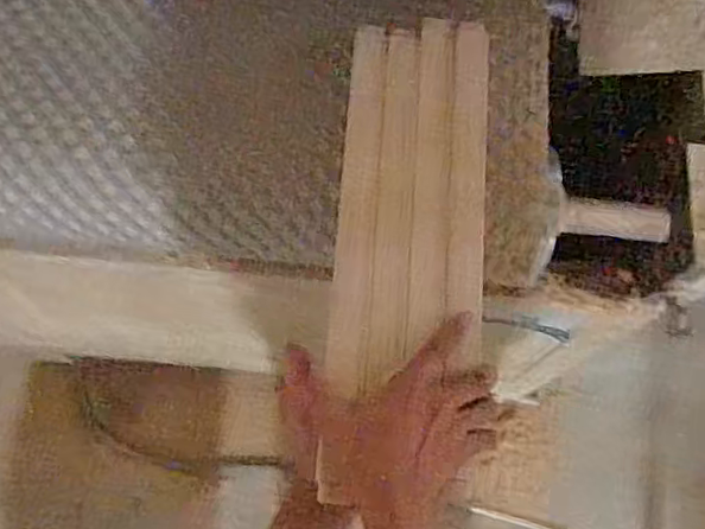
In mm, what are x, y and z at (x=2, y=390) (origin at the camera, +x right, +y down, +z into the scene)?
(-744, 269, 1497)

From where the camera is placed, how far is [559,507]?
4.728 feet

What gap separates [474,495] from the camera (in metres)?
1.41

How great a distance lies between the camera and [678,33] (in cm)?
70.6

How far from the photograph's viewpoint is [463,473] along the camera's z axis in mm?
1420

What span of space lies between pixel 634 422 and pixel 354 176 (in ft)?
3.76

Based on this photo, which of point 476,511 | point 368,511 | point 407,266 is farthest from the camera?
point 476,511

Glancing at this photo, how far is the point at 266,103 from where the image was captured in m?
0.64

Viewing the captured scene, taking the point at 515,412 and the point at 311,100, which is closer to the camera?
the point at 311,100

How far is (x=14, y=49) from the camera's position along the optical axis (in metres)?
0.67

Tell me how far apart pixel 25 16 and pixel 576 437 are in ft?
4.17

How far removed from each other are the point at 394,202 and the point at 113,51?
0.31 m

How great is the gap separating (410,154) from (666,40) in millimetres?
313

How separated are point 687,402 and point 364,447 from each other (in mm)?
1229

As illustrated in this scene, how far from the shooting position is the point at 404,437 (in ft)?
1.62

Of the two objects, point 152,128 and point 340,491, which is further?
point 152,128

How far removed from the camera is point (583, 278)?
0.76 m

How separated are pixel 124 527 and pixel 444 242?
4.033ft

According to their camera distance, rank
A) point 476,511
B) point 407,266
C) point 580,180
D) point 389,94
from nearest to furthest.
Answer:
1. point 407,266
2. point 389,94
3. point 580,180
4. point 476,511

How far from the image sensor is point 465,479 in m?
1.42

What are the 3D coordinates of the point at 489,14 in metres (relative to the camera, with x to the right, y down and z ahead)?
(0.132, -0.240, 0.675)

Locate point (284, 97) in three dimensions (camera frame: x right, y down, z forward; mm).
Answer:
(-63, -153, 644)
